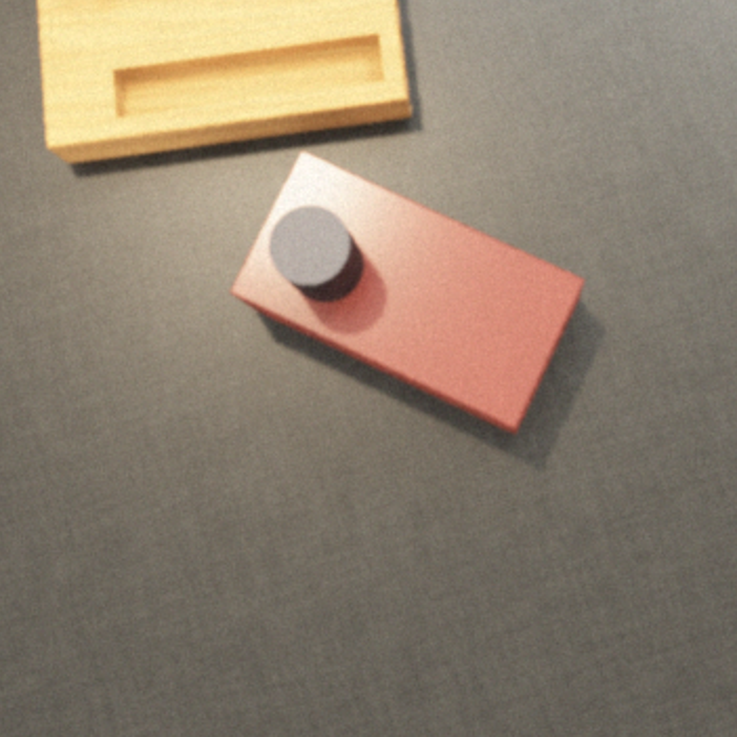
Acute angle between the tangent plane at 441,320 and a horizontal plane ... 0°
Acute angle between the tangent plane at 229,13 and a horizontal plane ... 0°
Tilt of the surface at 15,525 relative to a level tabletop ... 0°
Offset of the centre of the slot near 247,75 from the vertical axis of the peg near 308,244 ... 3 inches
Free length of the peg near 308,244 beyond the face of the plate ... 1 inch
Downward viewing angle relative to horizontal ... 81°
